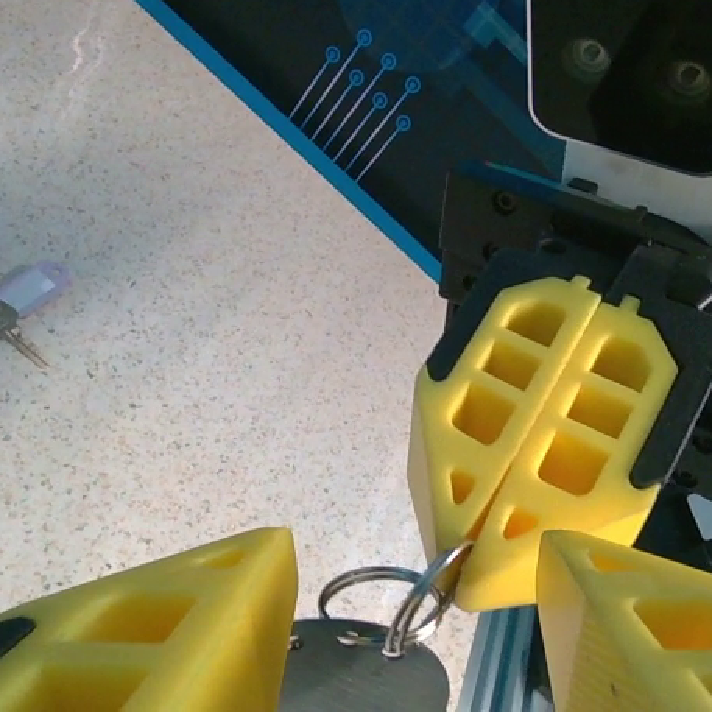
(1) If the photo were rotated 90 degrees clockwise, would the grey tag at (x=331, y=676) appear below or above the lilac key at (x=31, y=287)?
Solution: below
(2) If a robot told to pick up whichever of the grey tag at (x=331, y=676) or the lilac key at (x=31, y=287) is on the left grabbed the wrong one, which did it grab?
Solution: the grey tag
